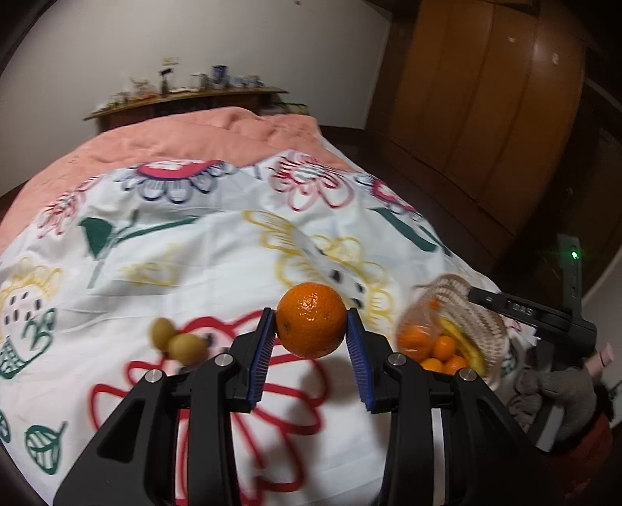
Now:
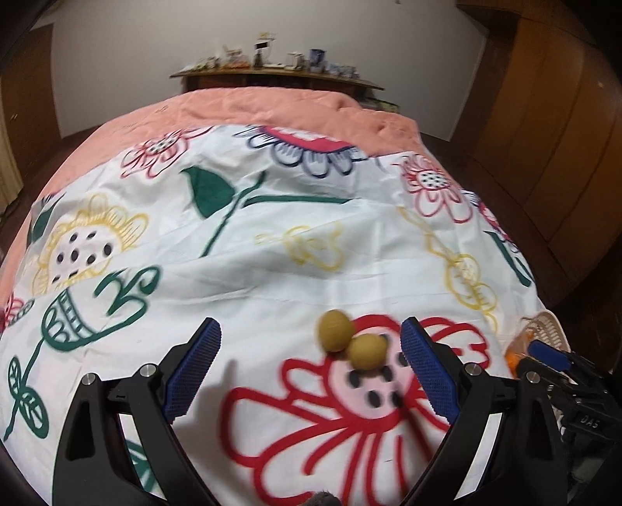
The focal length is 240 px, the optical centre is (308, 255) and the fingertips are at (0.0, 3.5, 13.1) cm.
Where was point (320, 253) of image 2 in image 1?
[155, 273]
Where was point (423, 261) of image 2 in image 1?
[254, 258]
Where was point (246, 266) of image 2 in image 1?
[102, 296]
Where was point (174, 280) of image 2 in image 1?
[64, 316]
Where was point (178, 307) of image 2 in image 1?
[68, 334]
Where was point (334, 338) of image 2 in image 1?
[160, 341]
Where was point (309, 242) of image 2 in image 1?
[145, 266]
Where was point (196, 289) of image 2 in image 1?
[76, 320]
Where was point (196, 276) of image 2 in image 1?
[73, 310]
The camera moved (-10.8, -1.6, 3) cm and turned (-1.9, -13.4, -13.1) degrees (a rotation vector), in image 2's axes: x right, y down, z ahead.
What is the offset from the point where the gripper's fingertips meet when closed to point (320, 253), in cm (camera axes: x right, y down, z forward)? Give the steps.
Match in image 1: (155, 273)
Lens distortion: too large to triangulate
Depth ≈ 19.7 cm
Right of the camera = (x - centre x) × depth / focal length = (320 - 308) × 19.7 / 240 = 1.0 cm
Down from the camera = (y - centre y) × depth / focal length = (253 - 255) × 19.7 / 240 = -0.2 cm
Offset = (right, down, depth) - fingertips = (1.0, -0.2, 19.7) - (0.0, 3.5, 13.1) = (1.0, -3.7, 6.6) cm
Is that point where the fingertips would close? no
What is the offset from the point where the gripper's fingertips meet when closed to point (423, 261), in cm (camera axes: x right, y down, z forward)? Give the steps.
Match in image 1: (254, 258)
Lens distortion: too large to triangulate
Depth ≈ 21.3 cm
Right of the camera ≈ 11.0 cm
Down from the camera ≈ 0.6 cm
Offset = (right, down, depth) - fingertips = (11.0, 0.6, 21.3) - (0.0, 3.5, 13.1) = (11.0, -2.9, 8.2) cm
Is that point where the fingertips would close? no
